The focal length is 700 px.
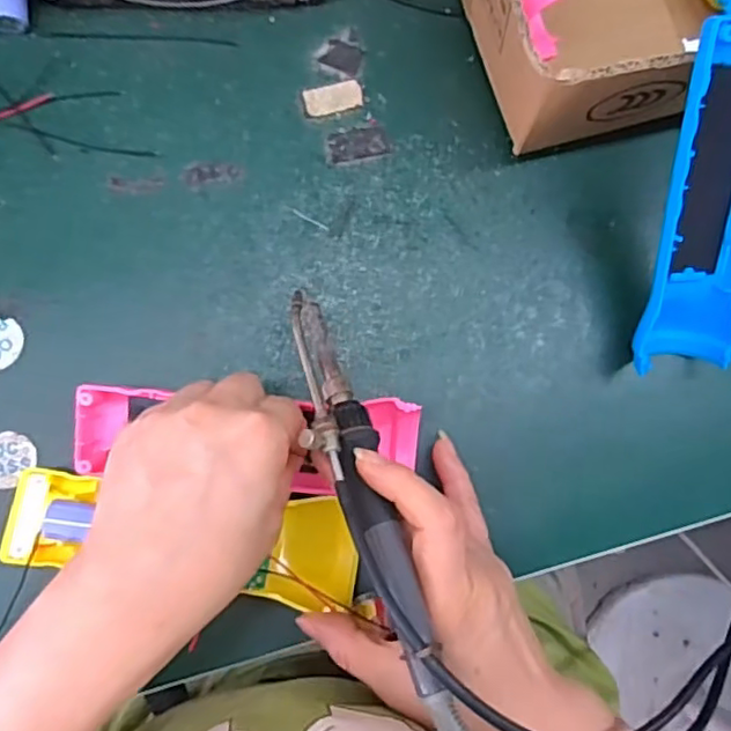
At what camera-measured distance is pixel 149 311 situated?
35.5 cm

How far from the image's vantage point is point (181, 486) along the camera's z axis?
0.811ft

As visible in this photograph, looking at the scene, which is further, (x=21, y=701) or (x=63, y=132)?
(x=63, y=132)

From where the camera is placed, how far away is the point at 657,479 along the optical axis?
35.3 cm

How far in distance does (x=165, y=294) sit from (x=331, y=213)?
0.092 metres

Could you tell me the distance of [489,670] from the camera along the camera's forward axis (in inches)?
10.36

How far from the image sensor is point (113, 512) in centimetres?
25.3

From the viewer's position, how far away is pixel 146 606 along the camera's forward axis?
0.753 feet

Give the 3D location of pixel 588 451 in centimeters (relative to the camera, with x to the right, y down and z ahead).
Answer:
(11.5, 4.4, 35.0)

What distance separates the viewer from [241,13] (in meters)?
0.371

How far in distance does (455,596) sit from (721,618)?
36.27 inches

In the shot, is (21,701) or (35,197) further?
(35,197)

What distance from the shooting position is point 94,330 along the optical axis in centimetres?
35.3

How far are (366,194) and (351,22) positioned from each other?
0.093m

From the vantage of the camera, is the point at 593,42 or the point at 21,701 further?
the point at 593,42

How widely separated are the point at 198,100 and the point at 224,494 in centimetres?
21.8

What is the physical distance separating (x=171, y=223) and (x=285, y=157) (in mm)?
66

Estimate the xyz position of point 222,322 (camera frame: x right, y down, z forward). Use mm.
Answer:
(-70, -21, 353)

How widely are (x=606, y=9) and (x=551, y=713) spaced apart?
0.343m

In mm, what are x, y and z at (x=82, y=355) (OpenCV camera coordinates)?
(-137, -5, 352)

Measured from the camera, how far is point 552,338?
356mm
